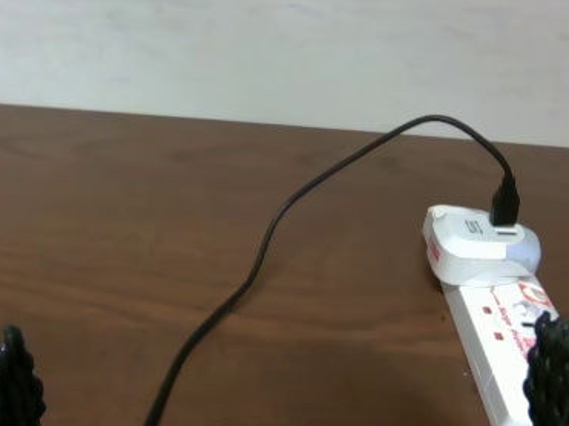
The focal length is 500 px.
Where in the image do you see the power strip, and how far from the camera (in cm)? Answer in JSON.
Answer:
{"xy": [500, 354], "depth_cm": 29.1}

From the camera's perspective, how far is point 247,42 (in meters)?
0.559

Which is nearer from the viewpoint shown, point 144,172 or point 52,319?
point 52,319

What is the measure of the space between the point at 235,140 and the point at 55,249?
0.813 feet

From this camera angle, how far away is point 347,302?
356 millimetres

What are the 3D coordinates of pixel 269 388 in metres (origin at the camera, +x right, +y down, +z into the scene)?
(-0.009, 0.101, 0.291)

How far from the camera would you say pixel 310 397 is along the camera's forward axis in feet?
0.943

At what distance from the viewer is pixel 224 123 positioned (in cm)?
60.7

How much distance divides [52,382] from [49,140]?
34.1 cm

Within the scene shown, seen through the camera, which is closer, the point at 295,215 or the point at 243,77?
the point at 295,215

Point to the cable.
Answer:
(249, 285)

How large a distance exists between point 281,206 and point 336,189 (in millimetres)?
64

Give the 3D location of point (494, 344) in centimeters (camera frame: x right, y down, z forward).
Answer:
(12.4, 7.7, 29.8)

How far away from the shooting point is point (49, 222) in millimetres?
416

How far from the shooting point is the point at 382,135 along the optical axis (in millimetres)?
607

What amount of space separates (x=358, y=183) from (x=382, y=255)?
11.6cm

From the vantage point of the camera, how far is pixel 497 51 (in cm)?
56.2

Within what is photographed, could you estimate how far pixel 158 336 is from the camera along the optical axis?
319mm

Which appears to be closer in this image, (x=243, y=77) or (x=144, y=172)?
(x=144, y=172)
